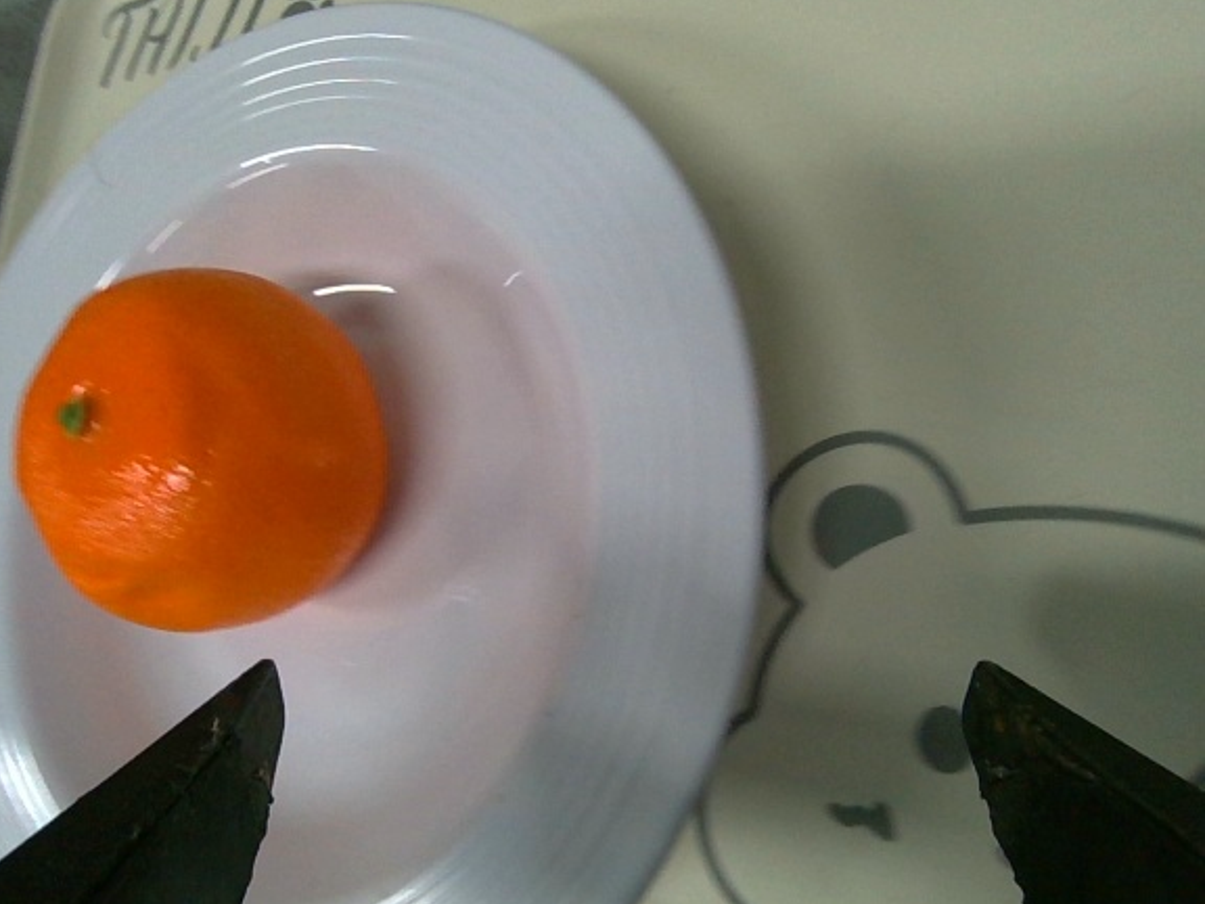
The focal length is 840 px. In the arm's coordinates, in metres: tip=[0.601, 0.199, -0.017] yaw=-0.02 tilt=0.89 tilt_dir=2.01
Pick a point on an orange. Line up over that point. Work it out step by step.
Orange: pixel (203, 440)
Going straight down, the gripper lands at: (678, 690)
Gap right in the picture ~ -0.076 m
Gap up in the picture ~ 0.042 m
Picture right, in the arm's axes = (cos(yaw), sin(yaw)) = (cos(-0.02), sin(-0.02)) = (1.000, -0.020)
Picture up, in the arm's axes = (-sin(yaw), cos(yaw)) = (0.020, 1.000)
Move = gap right * picture right + gap up * picture up = -0.076 * (1.000, -0.020) + 0.042 * (0.020, 1.000) = (-0.075, 0.044) m
Target = tip + move = (0.601, 0.199) + (-0.075, 0.044) = (0.526, 0.243) m
Distance to move = sqrt((-0.075)**2 + 0.044**2) = 0.087 m
Lined up before the move (within 0.02 m)? 0.087 >= 0.02, so no
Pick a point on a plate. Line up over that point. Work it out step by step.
Plate: pixel (509, 687)
Going straight down, the gripper lands at: (678, 690)
Gap right in the picture ~ -0.045 m
Gap up in the picture ~ 0.002 m
Picture right, in the arm's axes = (cos(yaw), sin(yaw)) = (cos(-0.02), sin(-0.02)) = (1.000, -0.020)
Picture up, in the arm's axes = (-sin(yaw), cos(yaw)) = (0.020, 1.000)
Move = gap right * picture right + gap up * picture up = -0.045 * (1.000, -0.020) + 0.002 * (0.020, 1.000) = (-0.045, 0.003) m
Target = tip + move = (0.601, 0.199) + (-0.045, 0.003) = (0.556, 0.202) m
Distance to move = sqrt((-0.045)**2 + 0.003**2) = 0.045 m
Lined up before the move (within 0.02 m)? 0.045 >= 0.02, so no
